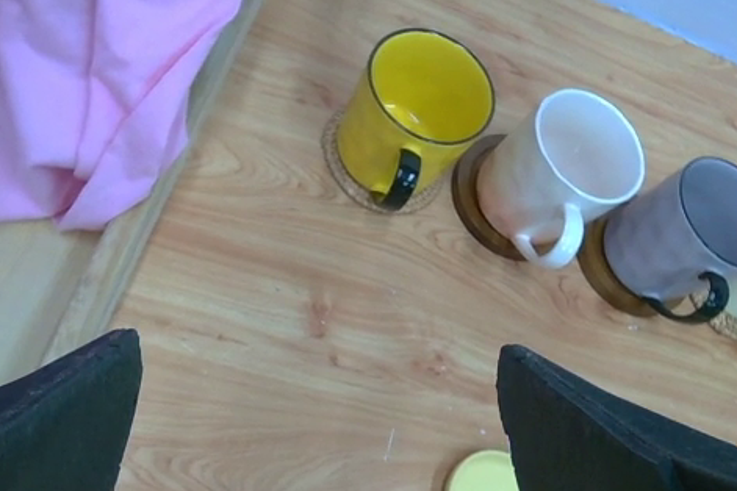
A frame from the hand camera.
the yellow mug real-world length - 4.5 inches.
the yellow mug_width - 3.1 inches.
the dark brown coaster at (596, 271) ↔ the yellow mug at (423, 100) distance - 7.7 inches.
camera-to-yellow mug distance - 18.0 inches.
